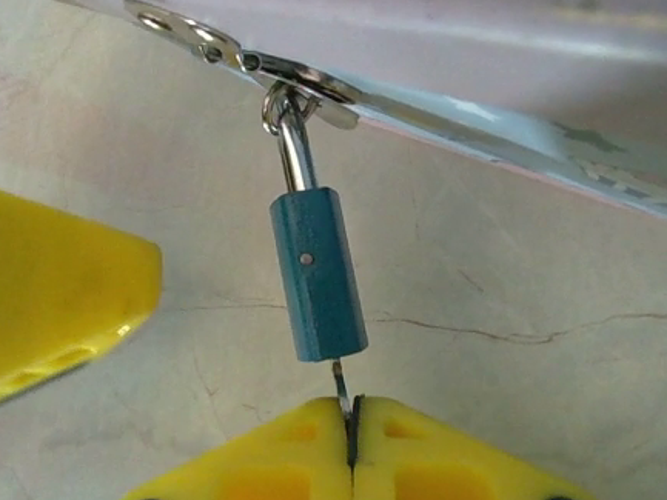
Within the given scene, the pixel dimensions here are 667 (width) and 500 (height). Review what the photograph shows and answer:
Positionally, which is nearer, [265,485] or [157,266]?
[265,485]

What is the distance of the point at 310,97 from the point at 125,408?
138 millimetres

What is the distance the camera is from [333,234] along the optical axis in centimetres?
8.7

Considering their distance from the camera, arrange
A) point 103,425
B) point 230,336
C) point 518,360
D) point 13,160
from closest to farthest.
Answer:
point 518,360 < point 230,336 < point 103,425 < point 13,160

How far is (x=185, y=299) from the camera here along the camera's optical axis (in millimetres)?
181

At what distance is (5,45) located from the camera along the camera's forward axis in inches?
16.14

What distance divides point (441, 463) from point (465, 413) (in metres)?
0.038

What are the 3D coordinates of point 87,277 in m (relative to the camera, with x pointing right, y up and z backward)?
(-0.053, -0.006, -0.132)

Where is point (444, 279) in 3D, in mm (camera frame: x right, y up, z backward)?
(22, -6, -118)

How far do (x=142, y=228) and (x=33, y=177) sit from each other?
5.06 inches

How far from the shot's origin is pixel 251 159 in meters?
0.173

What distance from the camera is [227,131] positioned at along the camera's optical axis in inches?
7.27

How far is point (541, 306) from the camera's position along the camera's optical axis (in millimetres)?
104

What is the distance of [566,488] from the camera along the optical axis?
0.067 metres

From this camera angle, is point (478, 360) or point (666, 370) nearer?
point (666, 370)

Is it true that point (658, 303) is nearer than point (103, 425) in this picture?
Yes

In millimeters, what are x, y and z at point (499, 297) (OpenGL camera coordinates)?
(30, -8, -109)

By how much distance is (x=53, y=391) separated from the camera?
23.0 centimetres

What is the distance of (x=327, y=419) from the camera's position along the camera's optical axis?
0.084 meters

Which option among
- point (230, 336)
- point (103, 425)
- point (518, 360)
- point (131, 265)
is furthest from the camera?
point (103, 425)

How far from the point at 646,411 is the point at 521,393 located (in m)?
0.020

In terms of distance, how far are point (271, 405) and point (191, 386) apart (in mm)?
34
